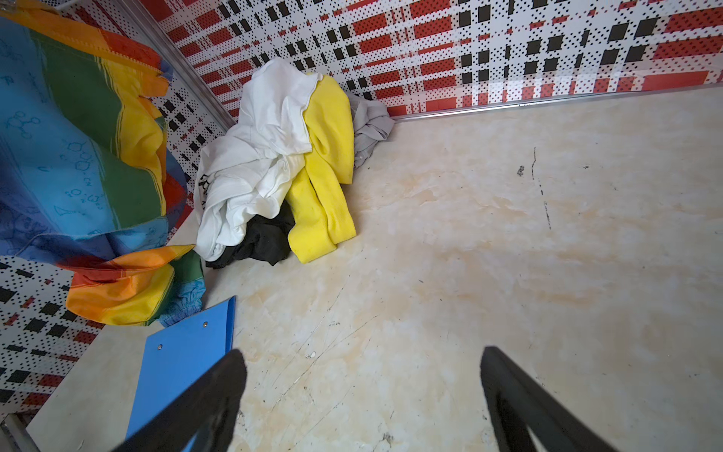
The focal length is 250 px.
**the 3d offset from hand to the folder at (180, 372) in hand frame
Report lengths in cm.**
27 centimeters to the left, 27 centimeters down, 18 centimeters forward

